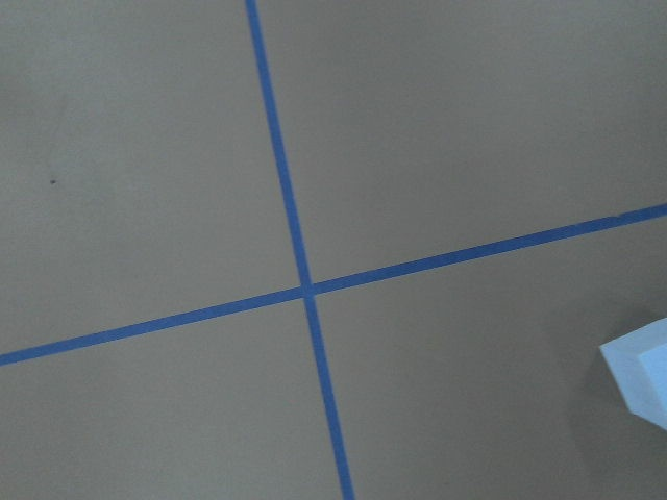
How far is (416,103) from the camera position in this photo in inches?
16.63

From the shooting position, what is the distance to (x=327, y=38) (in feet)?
1.419

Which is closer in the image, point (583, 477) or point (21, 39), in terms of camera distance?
point (583, 477)

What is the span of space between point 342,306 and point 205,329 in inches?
4.85

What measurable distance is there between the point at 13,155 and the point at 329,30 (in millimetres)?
318

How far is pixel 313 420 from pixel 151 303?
177 millimetres

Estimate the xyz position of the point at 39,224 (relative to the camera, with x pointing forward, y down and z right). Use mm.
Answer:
(449, -26, -274)

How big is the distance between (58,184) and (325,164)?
25.0 centimetres

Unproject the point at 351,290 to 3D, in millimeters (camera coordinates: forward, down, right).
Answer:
(419, 33, 16)

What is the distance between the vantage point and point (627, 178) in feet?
1.322

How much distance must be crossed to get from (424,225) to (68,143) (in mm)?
337

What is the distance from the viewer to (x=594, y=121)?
40.8 cm

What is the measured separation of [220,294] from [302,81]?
203 mm

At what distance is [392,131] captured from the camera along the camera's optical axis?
42.3 centimetres

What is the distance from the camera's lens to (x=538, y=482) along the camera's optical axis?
398 millimetres

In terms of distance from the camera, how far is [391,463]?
1.342 ft

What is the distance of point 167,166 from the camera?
44.0 cm

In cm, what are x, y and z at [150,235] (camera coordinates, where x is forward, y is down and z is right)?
(43.8, -1.5, -16.6)

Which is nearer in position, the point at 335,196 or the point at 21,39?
the point at 335,196

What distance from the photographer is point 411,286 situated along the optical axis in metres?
0.415

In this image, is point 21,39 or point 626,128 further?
point 21,39
